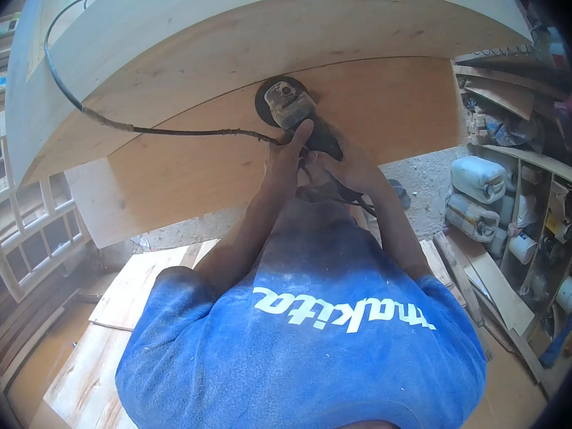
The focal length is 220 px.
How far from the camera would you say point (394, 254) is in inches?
13.97

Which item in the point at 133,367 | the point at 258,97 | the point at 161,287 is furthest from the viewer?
the point at 258,97

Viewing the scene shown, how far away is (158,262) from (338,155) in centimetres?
153.2

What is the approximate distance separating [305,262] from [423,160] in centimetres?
144.2

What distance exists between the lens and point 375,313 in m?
0.21

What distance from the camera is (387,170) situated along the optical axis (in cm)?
133.6

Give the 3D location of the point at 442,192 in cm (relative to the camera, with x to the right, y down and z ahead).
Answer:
(120.3, -16.0, 135.9)

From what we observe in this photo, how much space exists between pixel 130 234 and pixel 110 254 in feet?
5.03

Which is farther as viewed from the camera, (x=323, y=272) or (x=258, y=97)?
(x=258, y=97)

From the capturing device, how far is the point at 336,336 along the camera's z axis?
0.633ft

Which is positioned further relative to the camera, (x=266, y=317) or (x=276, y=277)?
(x=276, y=277)

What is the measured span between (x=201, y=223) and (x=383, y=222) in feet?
4.38

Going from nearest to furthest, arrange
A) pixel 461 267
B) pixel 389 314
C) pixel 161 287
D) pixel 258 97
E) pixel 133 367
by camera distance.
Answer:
pixel 133 367 → pixel 389 314 → pixel 161 287 → pixel 258 97 → pixel 461 267

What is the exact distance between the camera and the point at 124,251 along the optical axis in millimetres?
1504

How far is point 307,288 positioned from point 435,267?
5.192 ft

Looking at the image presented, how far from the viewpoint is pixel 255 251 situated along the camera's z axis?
1.212 ft

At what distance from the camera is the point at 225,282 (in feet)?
1.15

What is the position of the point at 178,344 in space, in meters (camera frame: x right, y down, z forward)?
(-0.107, 0.133, 0.175)

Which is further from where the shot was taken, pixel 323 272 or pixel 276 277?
pixel 323 272

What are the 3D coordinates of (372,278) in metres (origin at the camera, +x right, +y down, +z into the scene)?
(0.117, 0.086, 0.269)

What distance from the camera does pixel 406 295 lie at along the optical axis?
0.26m

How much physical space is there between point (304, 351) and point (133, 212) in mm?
578

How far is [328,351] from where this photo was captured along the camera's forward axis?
0.17 meters
